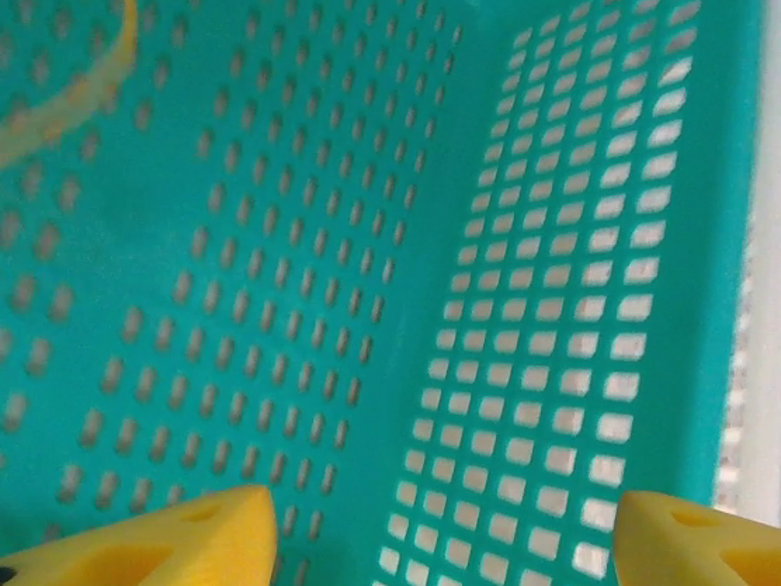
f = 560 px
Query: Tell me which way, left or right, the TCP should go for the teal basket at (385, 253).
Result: Left.
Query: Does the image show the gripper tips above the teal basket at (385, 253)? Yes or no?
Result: No.
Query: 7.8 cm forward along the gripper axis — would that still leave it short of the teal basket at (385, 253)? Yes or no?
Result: Yes.
